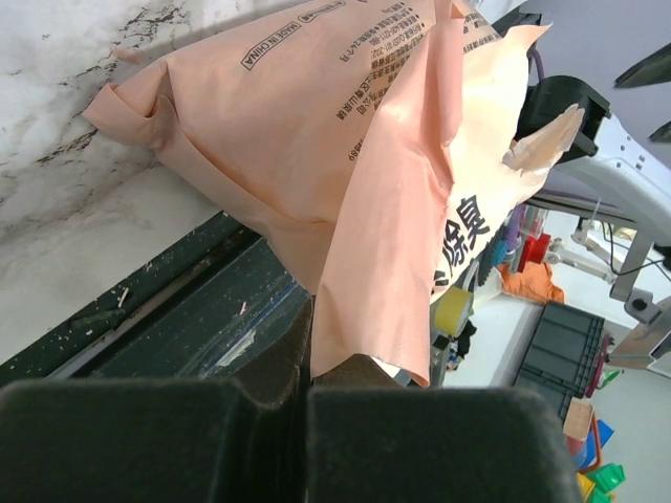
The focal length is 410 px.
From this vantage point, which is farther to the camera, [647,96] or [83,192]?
[647,96]

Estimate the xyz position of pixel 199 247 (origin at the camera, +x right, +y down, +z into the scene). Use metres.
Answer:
(-0.082, -0.005, 0.243)

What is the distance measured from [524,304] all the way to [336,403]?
3065mm

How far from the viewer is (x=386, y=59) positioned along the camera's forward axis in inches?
5.98

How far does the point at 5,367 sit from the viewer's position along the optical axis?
0.170 metres

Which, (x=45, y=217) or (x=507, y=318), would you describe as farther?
(x=507, y=318)

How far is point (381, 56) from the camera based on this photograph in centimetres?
15.2

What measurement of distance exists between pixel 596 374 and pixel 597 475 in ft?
1.970

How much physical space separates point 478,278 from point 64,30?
945 millimetres

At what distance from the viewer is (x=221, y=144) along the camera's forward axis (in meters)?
0.153

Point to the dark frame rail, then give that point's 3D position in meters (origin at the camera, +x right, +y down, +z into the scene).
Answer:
(177, 314), at (-0.093, 0.034, 0.238)

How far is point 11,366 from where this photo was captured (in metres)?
0.172

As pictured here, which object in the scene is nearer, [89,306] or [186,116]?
[186,116]

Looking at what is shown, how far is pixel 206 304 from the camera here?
255 mm

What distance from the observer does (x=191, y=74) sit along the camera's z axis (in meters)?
0.144

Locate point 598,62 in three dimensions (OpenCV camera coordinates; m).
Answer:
(0.411, -0.307, 0.642)

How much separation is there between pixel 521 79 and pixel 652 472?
2.634 meters

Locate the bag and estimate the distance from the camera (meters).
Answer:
[345, 127], 0.143 meters

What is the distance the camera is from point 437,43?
12.7 centimetres
